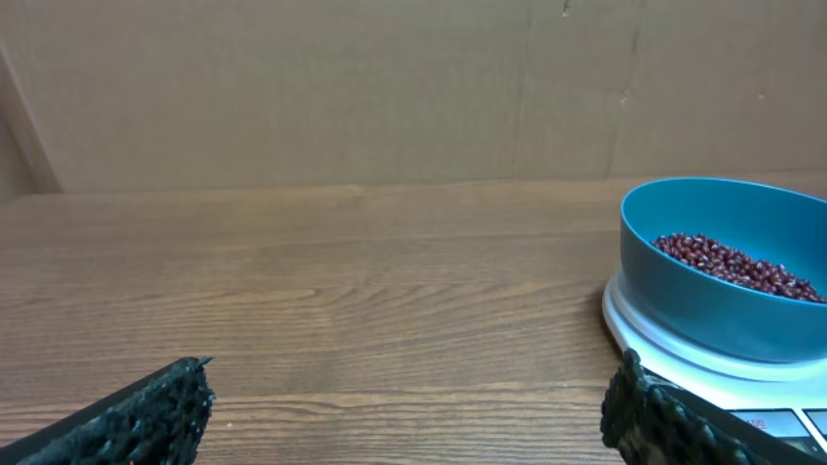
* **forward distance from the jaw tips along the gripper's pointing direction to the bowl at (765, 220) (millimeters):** 236
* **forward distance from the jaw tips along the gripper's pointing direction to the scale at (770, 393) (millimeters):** 120
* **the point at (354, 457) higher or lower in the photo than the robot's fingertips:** lower
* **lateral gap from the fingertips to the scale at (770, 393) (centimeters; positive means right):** 22.3
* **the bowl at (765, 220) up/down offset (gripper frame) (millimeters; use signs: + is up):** -65
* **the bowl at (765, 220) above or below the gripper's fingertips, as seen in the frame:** above
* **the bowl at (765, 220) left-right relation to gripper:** right
